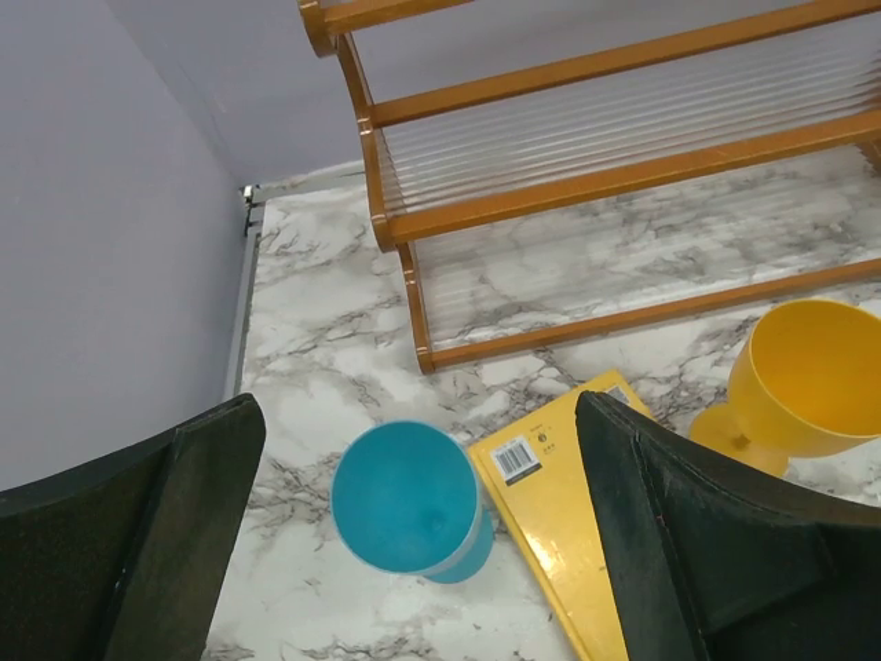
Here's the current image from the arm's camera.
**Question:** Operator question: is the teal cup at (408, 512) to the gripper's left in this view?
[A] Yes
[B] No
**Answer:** [A] Yes

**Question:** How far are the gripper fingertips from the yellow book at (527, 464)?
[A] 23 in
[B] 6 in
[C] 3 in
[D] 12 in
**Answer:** [D] 12 in

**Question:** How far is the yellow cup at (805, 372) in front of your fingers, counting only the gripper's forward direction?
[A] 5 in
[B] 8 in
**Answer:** [A] 5 in

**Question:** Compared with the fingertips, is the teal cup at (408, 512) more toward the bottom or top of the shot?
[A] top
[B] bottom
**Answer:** [B] bottom

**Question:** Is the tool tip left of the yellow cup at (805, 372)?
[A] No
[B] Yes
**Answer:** [B] Yes

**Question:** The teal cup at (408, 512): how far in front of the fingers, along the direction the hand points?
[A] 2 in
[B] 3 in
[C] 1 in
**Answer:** [B] 3 in

